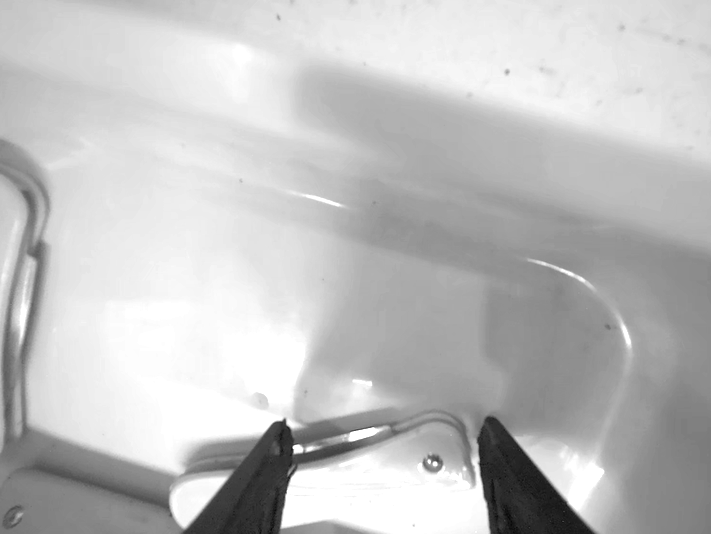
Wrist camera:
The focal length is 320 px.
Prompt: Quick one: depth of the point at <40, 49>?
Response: about 9.2 centimeters

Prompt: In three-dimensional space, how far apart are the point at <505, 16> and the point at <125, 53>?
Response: about 9.9 centimeters

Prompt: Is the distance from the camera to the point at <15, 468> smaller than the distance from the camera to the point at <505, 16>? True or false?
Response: false

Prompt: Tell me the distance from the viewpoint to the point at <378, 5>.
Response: about 7.7 centimeters

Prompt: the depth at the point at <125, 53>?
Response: about 8.9 centimeters

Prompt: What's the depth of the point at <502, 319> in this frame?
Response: about 9.0 centimeters

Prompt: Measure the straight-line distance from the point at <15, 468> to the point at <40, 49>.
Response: about 13.7 centimeters

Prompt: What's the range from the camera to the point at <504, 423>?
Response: about 9.7 centimeters

